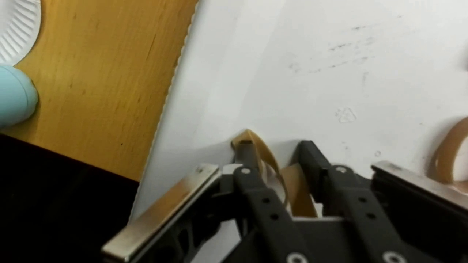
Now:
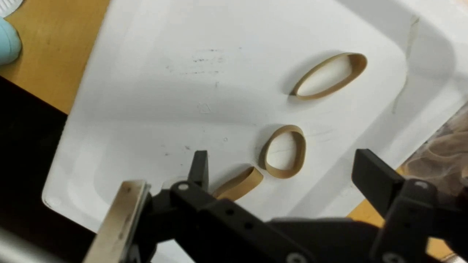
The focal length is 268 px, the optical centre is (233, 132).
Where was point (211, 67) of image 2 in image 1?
[357, 52]
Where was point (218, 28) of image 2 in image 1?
out of view
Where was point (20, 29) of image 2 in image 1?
[34, 76]
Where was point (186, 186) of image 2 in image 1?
on the gripper
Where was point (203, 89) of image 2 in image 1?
[346, 87]
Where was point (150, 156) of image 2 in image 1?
hidden
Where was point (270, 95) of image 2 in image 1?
[444, 77]
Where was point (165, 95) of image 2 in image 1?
[289, 107]
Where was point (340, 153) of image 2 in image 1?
out of view
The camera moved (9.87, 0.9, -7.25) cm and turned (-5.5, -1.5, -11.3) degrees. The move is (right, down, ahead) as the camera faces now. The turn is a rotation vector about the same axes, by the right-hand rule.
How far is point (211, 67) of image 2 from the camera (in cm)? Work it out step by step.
In image 1: (357, 52)
Lens distortion: small
With the camera's turn undone = (357, 52) rotated by (5.5, 1.5, 11.3) degrees = (386, 50)
Disparity in x = 386 - 211 = 175 px
Pixels from centre = 386 - 233 = 153 px
Depth = (focal length · move right - pixels from centre · move ahead) / disparity = (268 · 9.87 - 153 · (-7.25)) / 175 = (2645.16 - (-1109.25)) / 175 = 3754.41 / 175 = 21.5 cm
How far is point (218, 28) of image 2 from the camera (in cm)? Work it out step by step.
In image 1: out of view, so can't triangulate
Depth by eye ≈ 20.4 cm
